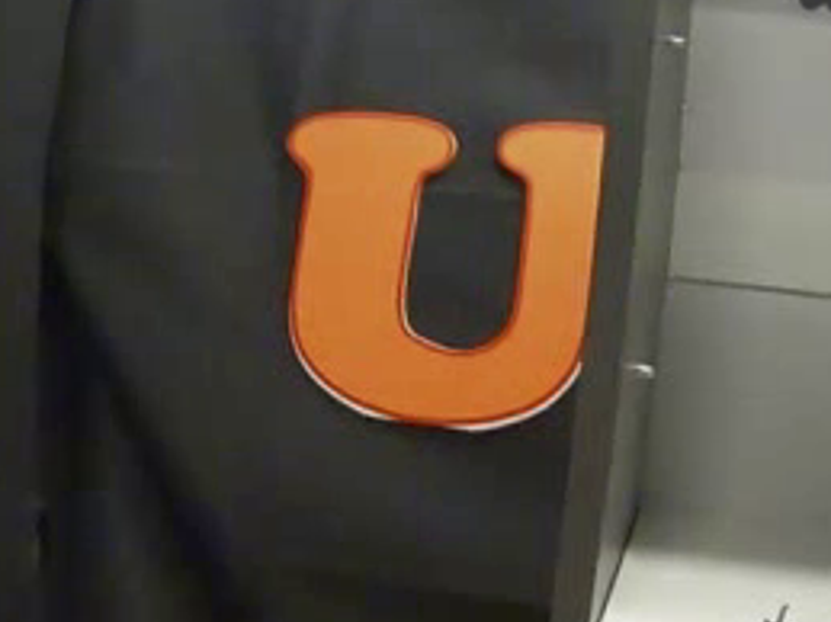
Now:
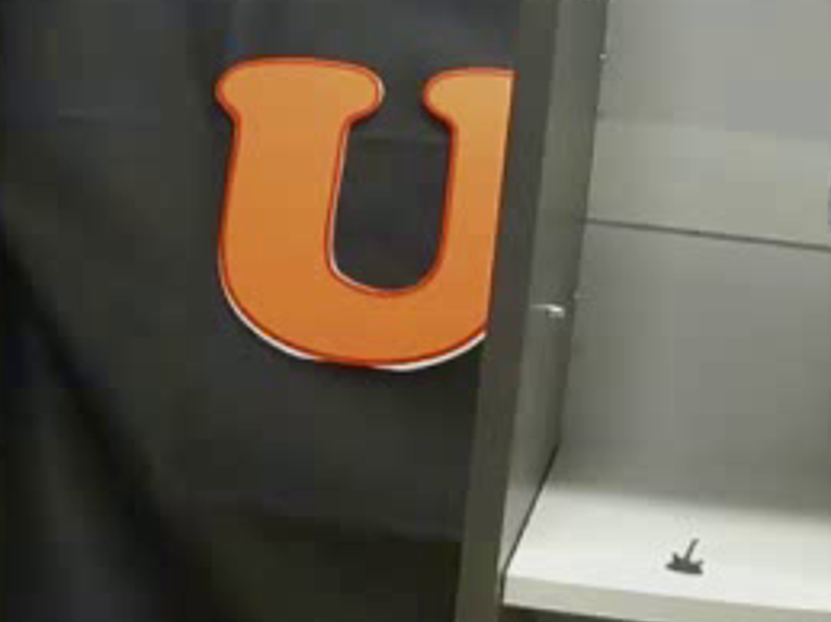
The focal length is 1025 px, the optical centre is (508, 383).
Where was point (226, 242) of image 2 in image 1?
[296, 297]
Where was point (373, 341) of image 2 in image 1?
[446, 400]
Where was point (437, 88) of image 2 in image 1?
[511, 142]
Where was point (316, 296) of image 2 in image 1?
[388, 354]
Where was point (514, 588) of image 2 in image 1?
out of view
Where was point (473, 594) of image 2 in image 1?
out of view
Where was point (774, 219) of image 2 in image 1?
out of view
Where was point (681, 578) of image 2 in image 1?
out of view
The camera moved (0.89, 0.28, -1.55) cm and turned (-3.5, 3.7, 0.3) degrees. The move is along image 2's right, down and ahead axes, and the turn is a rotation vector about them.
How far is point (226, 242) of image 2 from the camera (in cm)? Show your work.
Same point in image 1: (296, 297)
Lens distortion: too large to triangulate
Depth by eye ≈ 87.6 cm
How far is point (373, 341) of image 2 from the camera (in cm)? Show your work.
Same point in image 1: (446, 400)
Lens distortion: small
With the camera's turn undone = (446, 400) rotated by (3.5, -3.7, -0.3) degrees = (379, 338)
Parallax in x = 379 - 373 = 6 px, too small to triangulate
Depth by eye ≈ 87.2 cm
